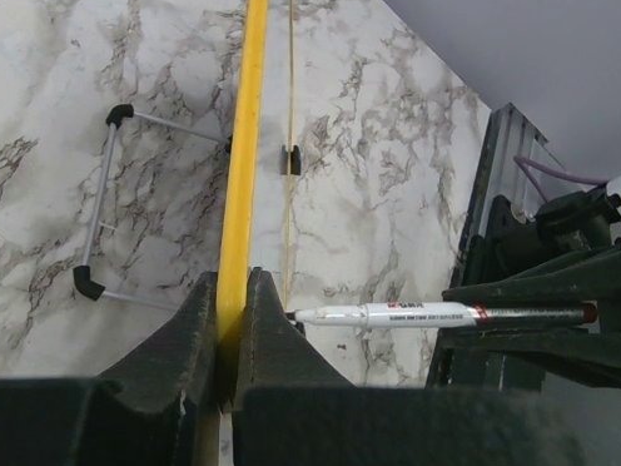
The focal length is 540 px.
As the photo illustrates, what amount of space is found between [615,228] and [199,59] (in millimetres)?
434

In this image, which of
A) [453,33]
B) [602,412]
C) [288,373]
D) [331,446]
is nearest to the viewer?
[331,446]

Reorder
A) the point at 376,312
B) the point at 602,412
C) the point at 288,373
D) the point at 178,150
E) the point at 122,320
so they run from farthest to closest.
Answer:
the point at 602,412
the point at 178,150
the point at 122,320
the point at 376,312
the point at 288,373

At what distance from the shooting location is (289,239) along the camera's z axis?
46.8 centimetres

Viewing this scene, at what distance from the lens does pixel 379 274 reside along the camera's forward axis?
1.707ft

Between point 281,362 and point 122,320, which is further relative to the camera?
point 122,320

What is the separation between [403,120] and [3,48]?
445 millimetres

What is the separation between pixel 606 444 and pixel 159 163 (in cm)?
56.1

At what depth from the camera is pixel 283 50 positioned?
0.578 m

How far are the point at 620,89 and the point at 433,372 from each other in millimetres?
534

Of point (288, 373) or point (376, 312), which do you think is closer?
point (288, 373)

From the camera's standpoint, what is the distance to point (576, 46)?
30.12 inches

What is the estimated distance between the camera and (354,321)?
0.723ft

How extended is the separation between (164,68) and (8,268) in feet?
0.748

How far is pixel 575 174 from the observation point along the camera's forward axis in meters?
0.899

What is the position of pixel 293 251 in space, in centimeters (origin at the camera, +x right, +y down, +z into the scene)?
(-1.6, 1.5, 46.5)

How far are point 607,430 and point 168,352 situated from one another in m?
0.682

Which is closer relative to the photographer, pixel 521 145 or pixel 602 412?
pixel 602 412

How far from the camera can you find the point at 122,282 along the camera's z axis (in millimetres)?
357

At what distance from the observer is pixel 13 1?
392 millimetres

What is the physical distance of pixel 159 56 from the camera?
1.516ft

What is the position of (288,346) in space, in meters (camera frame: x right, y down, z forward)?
(-0.004, 0.019, 0.094)

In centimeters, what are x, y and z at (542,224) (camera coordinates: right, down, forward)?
(24.6, -0.9, 60.1)
